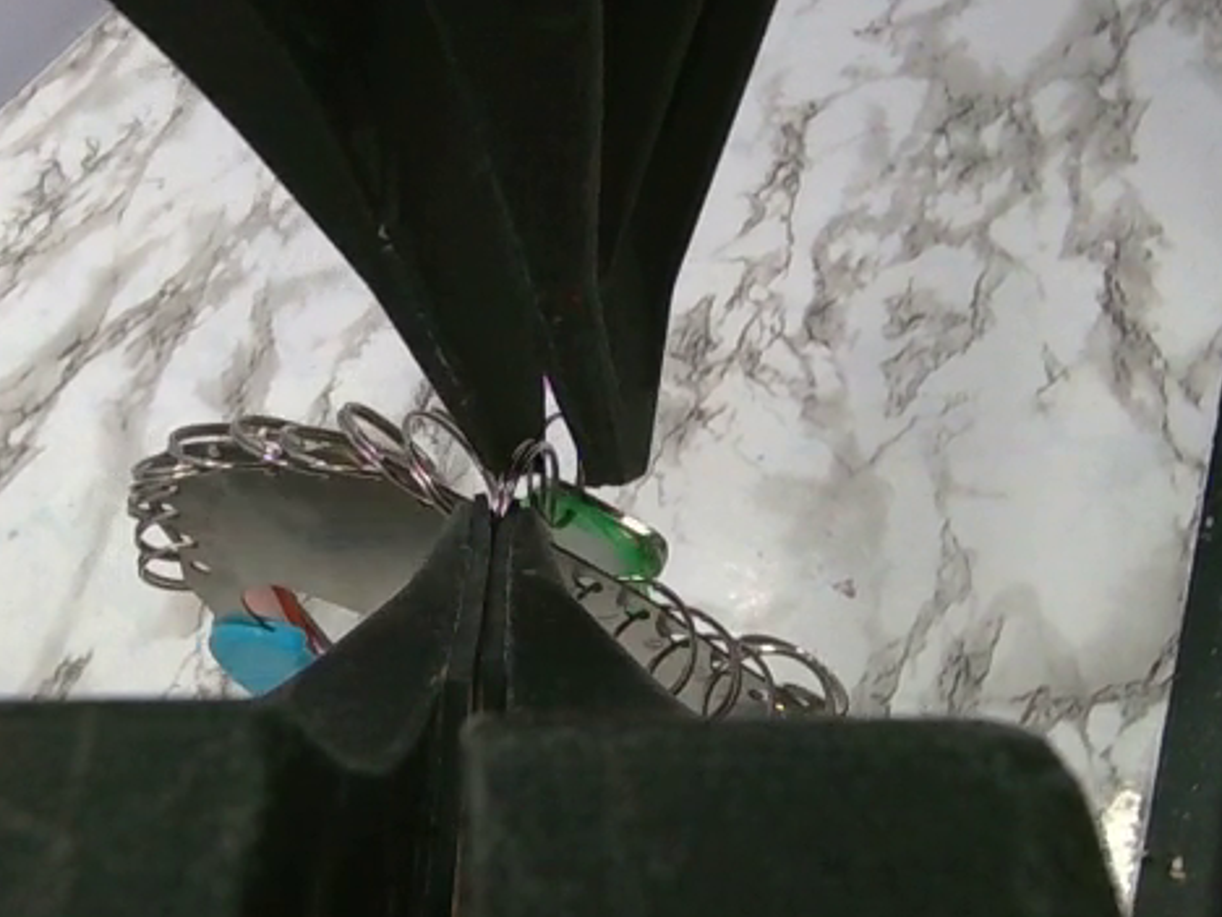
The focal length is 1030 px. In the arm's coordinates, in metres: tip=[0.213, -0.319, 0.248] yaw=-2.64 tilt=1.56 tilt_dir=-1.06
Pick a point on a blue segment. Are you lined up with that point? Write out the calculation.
Blue segment: pixel (259, 651)
Where the gripper would land if it went straight down: (645, 914)
Offset right in the image ≈ -0.063 m
Offset up in the image ≈ 0.014 m
Image right, in the arm's axes = (cos(yaw), sin(yaw)) = (cos(-2.64), sin(-2.64)) = (-0.877, -0.481)
Image up, in the arm's axes = (-sin(yaw), cos(yaw)) = (0.481, -0.877)
Move = offset right × image right + offset up × image up = -0.063 × (-0.877, -0.481) + 0.014 × (0.481, -0.877) = (0.062, 0.018) m
Target = tip + move = (0.213, -0.319) + (0.062, 0.018) = (0.275, -0.301) m
Length of the move = √(0.062² + 0.018²) = 0.065 m
Lined up (within 0.02 m)? 0.065 ≥ 0.02, so no
